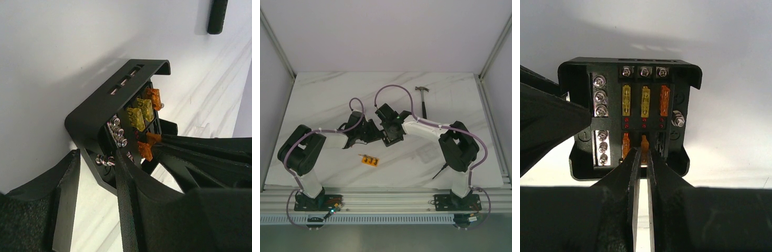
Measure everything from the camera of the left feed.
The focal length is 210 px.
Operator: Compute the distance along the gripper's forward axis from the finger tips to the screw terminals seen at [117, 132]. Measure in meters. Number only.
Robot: 0.007
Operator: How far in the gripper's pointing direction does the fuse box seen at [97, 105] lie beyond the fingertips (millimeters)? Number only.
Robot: 18
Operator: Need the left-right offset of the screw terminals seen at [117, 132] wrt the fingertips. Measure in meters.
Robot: 0.020 right
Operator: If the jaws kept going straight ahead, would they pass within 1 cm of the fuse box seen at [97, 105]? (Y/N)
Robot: N
